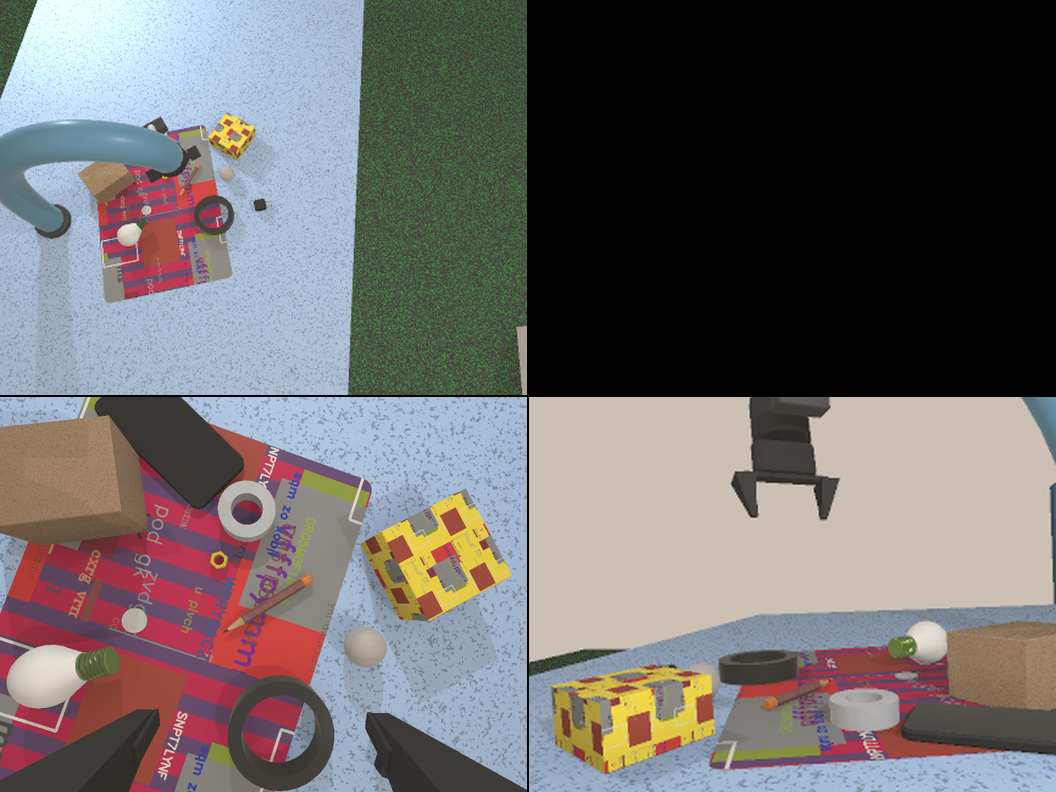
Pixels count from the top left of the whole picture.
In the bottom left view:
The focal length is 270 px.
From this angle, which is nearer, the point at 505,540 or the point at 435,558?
the point at 435,558

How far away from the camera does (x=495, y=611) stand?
301 millimetres

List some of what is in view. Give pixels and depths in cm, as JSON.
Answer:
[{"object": "nut", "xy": [214, 556], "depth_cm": 28.0}, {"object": "ball", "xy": [365, 646], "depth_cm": 25.3}, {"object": "box", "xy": [436, 559], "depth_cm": 24.9}, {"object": "coin", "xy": [134, 620], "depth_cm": 27.9}, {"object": "pencil", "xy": [272, 602], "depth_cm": 27.9}, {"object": "bulb", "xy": [57, 674], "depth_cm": 23.0}]

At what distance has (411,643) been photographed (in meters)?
0.295

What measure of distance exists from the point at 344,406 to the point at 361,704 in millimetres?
325

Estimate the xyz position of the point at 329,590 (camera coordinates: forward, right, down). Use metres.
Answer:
(0.292, 0.071, -0.005)

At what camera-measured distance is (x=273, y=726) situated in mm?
283

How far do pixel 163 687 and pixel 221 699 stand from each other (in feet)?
0.194

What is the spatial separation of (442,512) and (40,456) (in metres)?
0.348

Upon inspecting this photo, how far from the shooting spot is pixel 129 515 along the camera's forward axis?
9.38 inches

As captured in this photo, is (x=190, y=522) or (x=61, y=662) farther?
(x=190, y=522)

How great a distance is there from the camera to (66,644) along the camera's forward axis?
0.907ft

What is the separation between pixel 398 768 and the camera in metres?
0.076

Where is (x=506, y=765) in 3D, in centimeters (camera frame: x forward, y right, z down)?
(29.4, 26.0, 18.4)

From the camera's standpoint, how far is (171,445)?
0.282m

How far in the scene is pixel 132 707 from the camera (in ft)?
0.909

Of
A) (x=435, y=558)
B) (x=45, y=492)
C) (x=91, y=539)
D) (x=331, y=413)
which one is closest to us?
(x=45, y=492)

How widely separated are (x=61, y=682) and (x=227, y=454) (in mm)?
262
